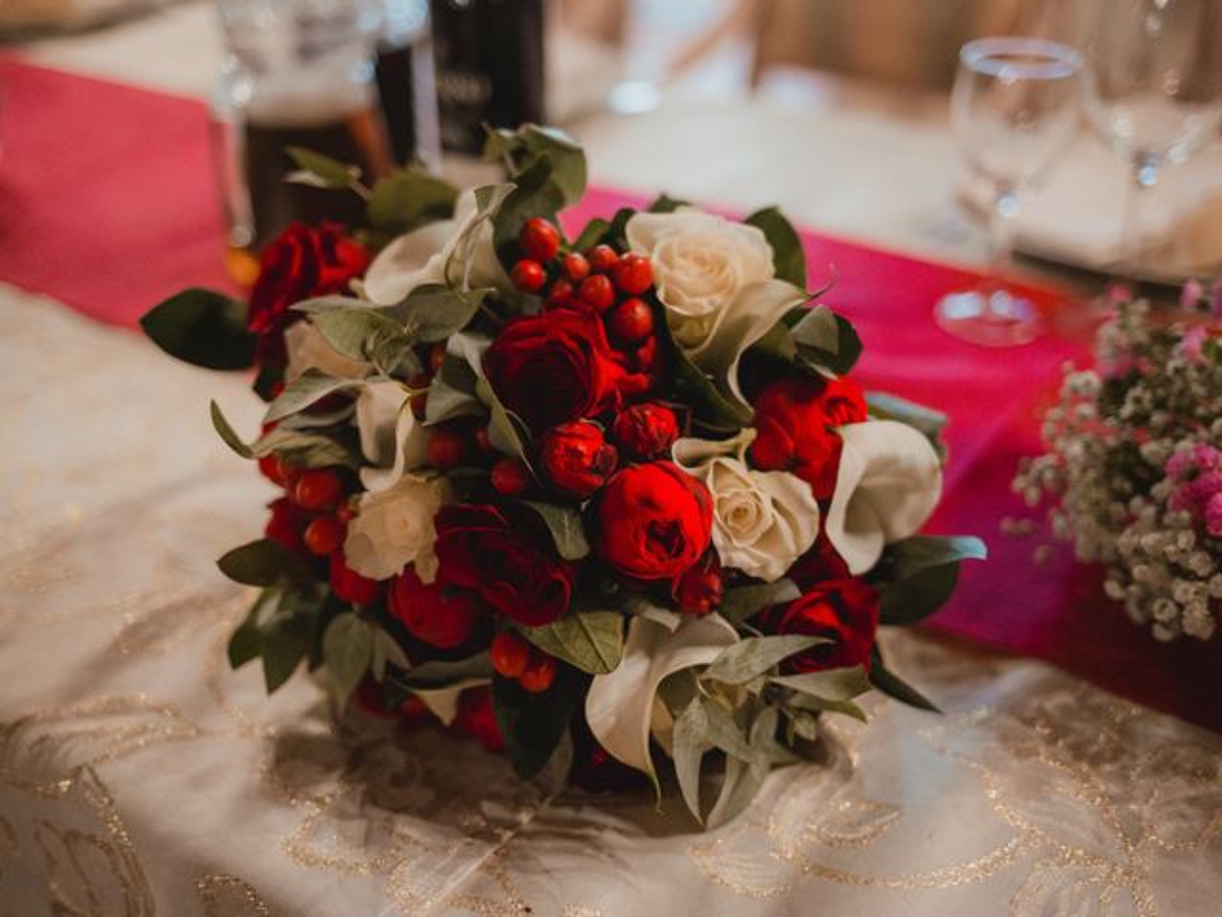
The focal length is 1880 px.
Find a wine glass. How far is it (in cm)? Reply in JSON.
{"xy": [1009, 163], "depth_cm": 99.0}
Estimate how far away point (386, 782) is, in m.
0.721
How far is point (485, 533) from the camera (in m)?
0.650
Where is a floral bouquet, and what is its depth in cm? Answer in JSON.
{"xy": [573, 476], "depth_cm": 64.2}
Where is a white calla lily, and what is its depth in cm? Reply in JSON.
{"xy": [644, 677], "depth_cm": 67.5}
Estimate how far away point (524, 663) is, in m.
0.673
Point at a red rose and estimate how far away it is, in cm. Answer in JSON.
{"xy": [558, 369], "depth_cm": 65.5}
